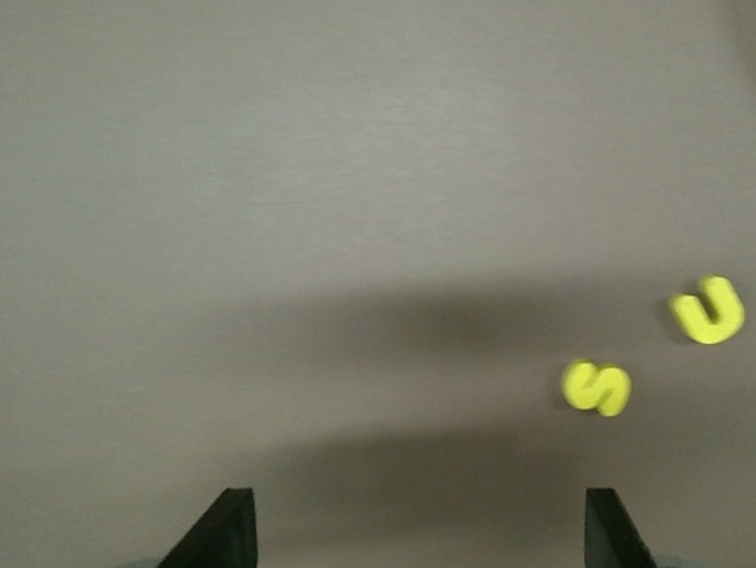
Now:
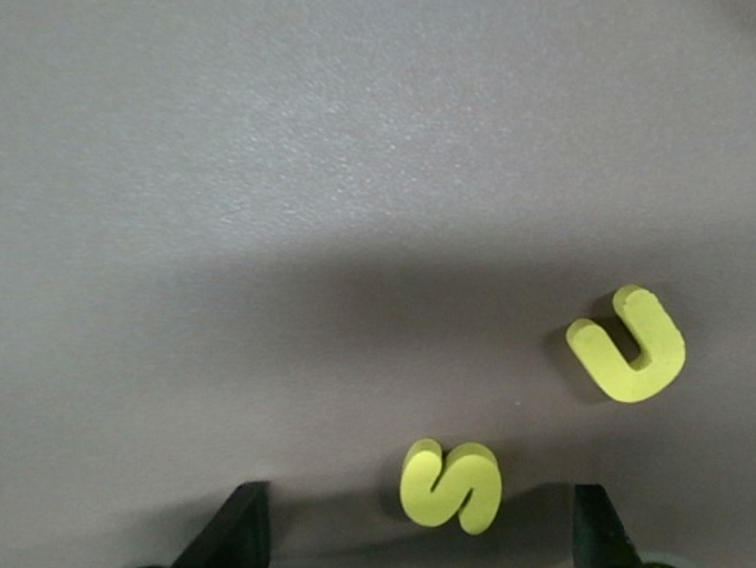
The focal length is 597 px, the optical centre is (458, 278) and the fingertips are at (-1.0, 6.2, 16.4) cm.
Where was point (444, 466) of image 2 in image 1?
[594, 373]
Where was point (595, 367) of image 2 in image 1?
[688, 321]
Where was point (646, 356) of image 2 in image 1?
[720, 317]
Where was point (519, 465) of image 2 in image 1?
[639, 378]
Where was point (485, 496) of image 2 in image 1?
[619, 393]
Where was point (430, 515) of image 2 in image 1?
[582, 402]
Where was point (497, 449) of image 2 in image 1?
[624, 367]
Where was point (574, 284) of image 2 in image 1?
[669, 275]
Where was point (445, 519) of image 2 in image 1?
[592, 405]
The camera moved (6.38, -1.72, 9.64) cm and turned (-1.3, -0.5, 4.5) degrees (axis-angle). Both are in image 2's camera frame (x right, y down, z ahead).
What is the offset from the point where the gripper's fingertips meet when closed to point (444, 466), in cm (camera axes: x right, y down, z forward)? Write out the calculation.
Match in image 1: (594, 373)
Lens distortion: small
Without the rotation = (594, 373) rotated by (1.3, 0.5, -4.5) degrees = (606, 348)
Shift in x = 606 - 444 = 162 px
Pixels from centre = 606 - 458 = 148 px
Depth = (focal length * move right - pixels from centre * move ahead) / shift = (597 * 6.38 - 148 * 9.64) / 162 = (3808.86 - 1426.72) / 162 = 2382.14 / 162 = 14.7 cm
Right of the camera = (x - centre x) * depth / focal length = (444 - 458) * 14.7 / 597 = -0.3 cm
Down from the camera = (y - centre y) * depth / focal length = (466 - 278) * 14.7 / 597 = 4.6 cm
Offset = (right, down, depth) - fingertips = (-0.3, 4.6, 14.7) - (-1.0, 6.2, 16.4) = (0.7, -1.6, -1.7) cm
Would the fingertips close on that exact spot? maybe
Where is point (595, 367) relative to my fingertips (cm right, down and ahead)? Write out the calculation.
Match in image 1: (688, 321)
Lens distortion: small
Without the rotation = (688, 321) rotated by (1.3, 0.5, -4.5) degrees = (696, 289)
Shift in x = 696 - 595 = 101 px
Pixels from centre = 696 - 458 = 238 px
Depth = (focal length * move right - pixels from centre * move ahead) / shift = (597 * 6.38 - 238 * 9.64) / 101 = (3808.86 - 2294.32) / 101 = 1514.54 / 101 = 15.0 cm
Right of the camera = (x - centre x) * depth / focal length = (595 - 458) * 15.0 / 597 = 3.4 cm
Down from the camera = (y - centre y) * depth / focal length = (367 - 278) * 15.0 / 597 = 2.2 cm
Offset = (right, down, depth) - fingertips = (3.4, 2.2, 15.0) - (-1.0, 6.2, 16.4) = (4.4, -4.0, -1.4) cm
Would the fingertips close on that exact spot? no
